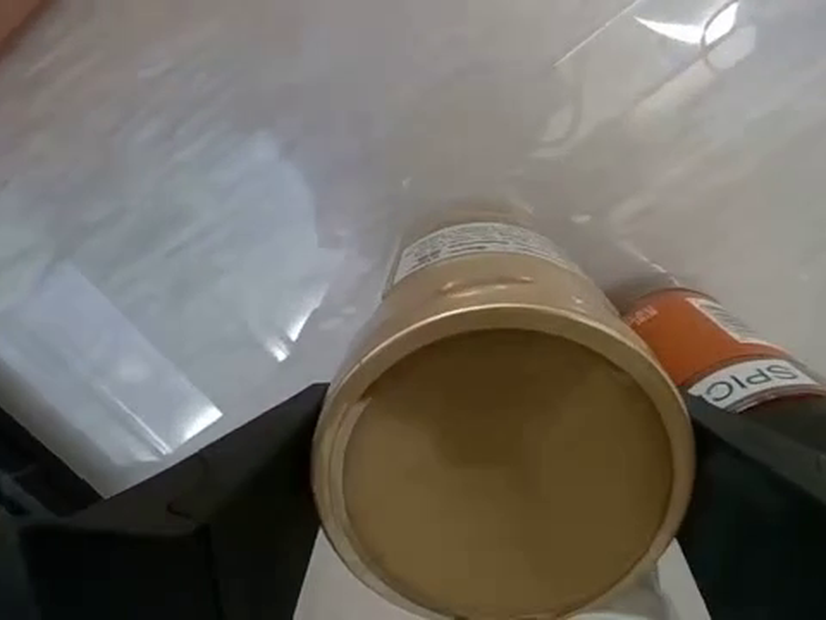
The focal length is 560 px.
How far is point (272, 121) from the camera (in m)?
0.175
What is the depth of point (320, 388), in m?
0.103
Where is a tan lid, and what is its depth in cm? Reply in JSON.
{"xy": [506, 474], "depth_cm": 8.7}
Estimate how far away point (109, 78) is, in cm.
17.2
